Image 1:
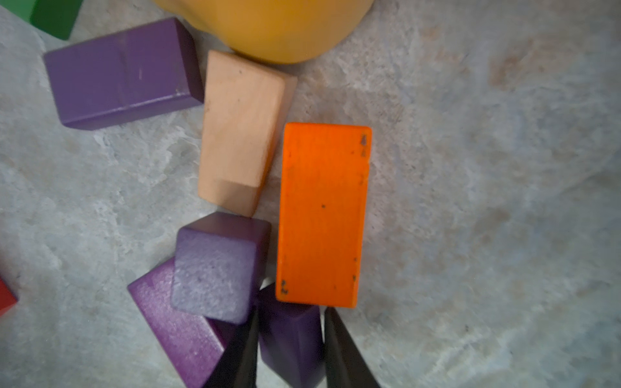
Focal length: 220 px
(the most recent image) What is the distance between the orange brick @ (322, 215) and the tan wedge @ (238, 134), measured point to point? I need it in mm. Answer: Measured in 3D, the distance from the orange brick @ (322, 215) to the tan wedge @ (238, 134) is 44 millimetres.
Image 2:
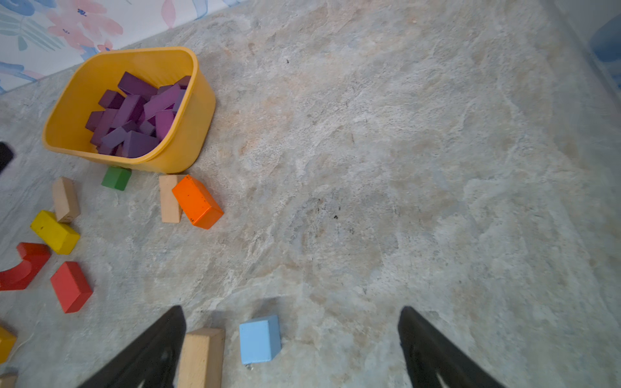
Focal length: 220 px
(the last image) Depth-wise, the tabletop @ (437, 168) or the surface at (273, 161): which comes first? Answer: The nearer to the camera, of the tabletop @ (437, 168) and the surface at (273, 161), is the tabletop @ (437, 168).
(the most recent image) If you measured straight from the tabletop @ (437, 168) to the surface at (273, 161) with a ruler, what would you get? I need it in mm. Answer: The vector from the tabletop @ (437, 168) to the surface at (273, 161) has a length of 205 millimetres.
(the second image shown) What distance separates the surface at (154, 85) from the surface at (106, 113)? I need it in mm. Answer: From the surface at (154, 85) to the surface at (106, 113) it is 88 millimetres.
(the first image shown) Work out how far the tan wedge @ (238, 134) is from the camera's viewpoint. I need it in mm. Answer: The camera sees the tan wedge @ (238, 134) at a depth of 85 millimetres.
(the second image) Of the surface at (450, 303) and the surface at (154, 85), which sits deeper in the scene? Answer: Depth comparison of the surface at (450, 303) and the surface at (154, 85): the farther is the surface at (154, 85).
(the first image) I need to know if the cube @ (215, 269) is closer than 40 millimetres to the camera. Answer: No
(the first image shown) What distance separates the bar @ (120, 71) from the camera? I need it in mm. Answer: The camera sees the bar @ (120, 71) at a depth of 86 millimetres.
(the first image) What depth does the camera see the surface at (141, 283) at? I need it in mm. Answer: Judging by eye, the surface at (141, 283) is 102 millimetres from the camera.
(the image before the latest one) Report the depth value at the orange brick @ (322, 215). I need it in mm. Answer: Measured from the camera, the orange brick @ (322, 215) is 73 millimetres away.
